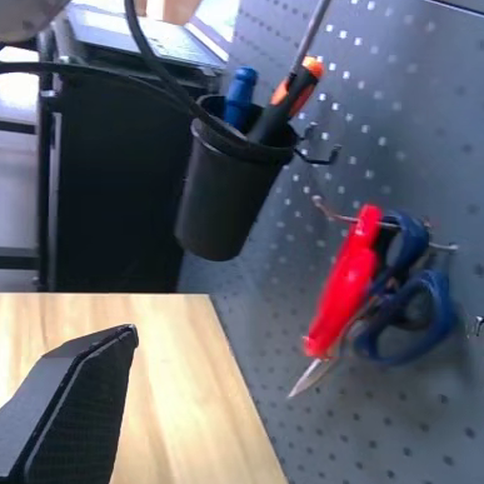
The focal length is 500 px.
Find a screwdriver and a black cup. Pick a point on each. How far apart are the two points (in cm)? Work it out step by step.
Screwdriver: at (295, 90), depth ≈ 34.7 cm
Black cup: at (228, 180), depth ≈ 36.7 cm
Difference across the image ≈ 7.7 cm
Depth difference = 36.7 - 34.7 = 2.0 cm
Distance = sqrt(difference across the image^2 + depth difference^2) = sqrt(7.7^2 + 2.0^2) = 8.0 cm
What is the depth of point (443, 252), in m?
0.28
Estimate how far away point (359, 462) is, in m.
0.35
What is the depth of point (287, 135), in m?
0.37
